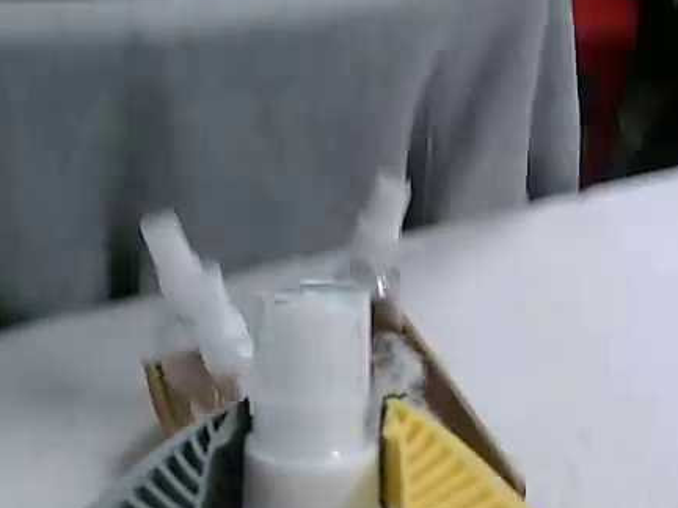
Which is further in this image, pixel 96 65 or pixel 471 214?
pixel 471 214

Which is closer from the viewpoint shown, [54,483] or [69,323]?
[54,483]

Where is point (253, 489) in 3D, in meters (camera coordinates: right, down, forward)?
(-0.015, 0.040, 0.119)

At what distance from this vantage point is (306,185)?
486 millimetres

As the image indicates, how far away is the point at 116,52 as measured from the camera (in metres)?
0.39

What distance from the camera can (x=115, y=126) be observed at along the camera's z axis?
0.42 meters

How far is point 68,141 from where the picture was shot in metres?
0.43

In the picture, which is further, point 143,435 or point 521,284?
point 521,284

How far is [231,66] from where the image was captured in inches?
16.29

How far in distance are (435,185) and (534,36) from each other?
0.12 metres

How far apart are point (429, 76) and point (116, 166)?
20.9cm

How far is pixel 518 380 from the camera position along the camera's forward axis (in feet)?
1.47

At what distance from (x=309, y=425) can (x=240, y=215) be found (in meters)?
0.38

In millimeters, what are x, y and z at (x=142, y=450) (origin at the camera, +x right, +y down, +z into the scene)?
(-115, 115, 404)

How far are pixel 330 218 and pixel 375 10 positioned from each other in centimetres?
14.9

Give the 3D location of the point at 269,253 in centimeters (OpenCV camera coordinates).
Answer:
(-5.1, -0.1, 51.1)

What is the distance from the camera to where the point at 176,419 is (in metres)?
0.38

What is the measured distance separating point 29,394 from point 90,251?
10.4cm

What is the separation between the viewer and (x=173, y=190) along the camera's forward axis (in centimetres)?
46.0

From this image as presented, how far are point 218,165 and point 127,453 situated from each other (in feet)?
0.61

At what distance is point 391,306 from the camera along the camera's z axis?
395 millimetres
